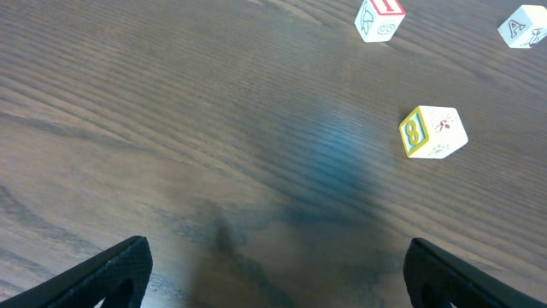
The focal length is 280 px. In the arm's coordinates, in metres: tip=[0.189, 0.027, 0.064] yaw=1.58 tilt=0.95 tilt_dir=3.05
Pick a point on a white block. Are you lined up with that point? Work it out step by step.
White block: pixel (380, 15)
Going straight down, the gripper lands at: (253, 272)
Gap right in the picture: about 0.099 m
Gap up in the picture: about 0.208 m
Picture right, in the arm's axes = (cos(yaw), sin(yaw)) = (cos(1.58), sin(1.58)) = (-0.009, 1.000)
Picture up, in the arm's axes = (-sin(yaw), cos(yaw)) = (-1.000, -0.009)
Move = gap right * picture right + gap up * picture up = 0.099 * (-0.009, 1.000) + 0.208 * (-1.000, -0.009) = (-0.209, 0.097) m
Target = tip + move = (0.189, 0.027) + (-0.209, 0.097) = (-0.020, 0.124) m
Length of the move = sqrt((-0.209)^2 + 0.097^2) = 0.230 m
Lined up (within 0.02 m)? 0.230 >= 0.02, so no
